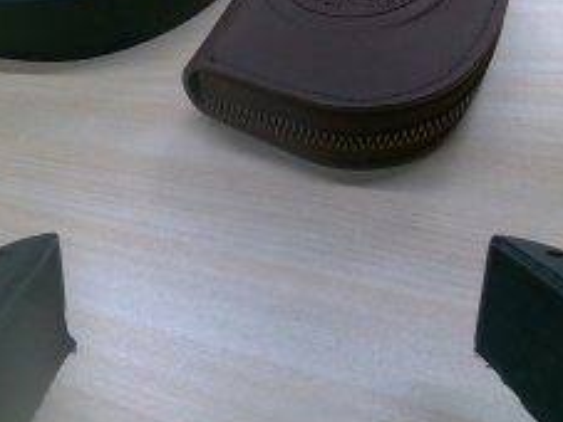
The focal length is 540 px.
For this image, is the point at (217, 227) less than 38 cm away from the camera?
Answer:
Yes
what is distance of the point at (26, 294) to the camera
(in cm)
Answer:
7.8 cm
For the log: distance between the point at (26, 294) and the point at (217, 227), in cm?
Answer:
9.0 cm
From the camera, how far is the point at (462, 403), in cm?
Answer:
13.4 cm
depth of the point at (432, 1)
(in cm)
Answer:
16.9 cm
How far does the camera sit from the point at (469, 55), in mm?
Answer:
157 mm
